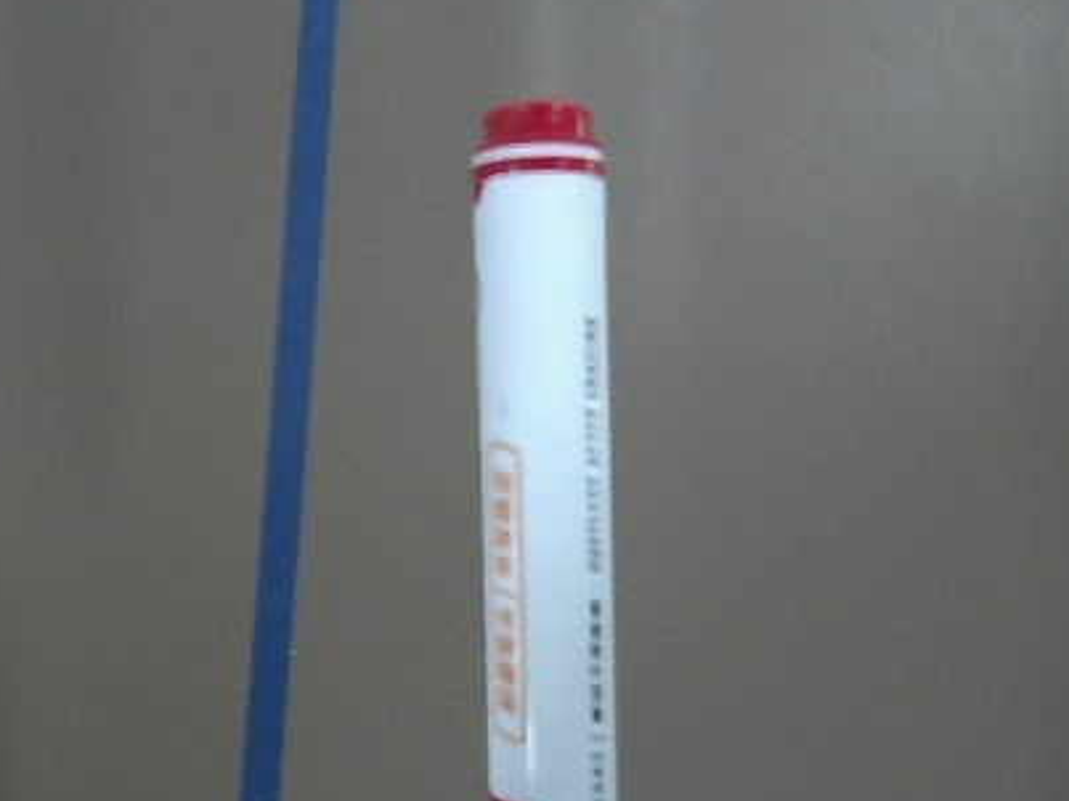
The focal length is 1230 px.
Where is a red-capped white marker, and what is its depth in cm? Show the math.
Pixel: (539, 221)
Edge pixels: (483, 574), (610, 571)
Size in the image = sqrt((610 - 483)^2 + (574 - 571)^2) = 127 px
Actual size: about 1.5 cm
Distance from the camera = focal length * actual size / size in the image = 1230 * 1.5 / 127 = 14.5 cm
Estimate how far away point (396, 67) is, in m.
0.35
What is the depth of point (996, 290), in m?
0.36
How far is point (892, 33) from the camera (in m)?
0.37
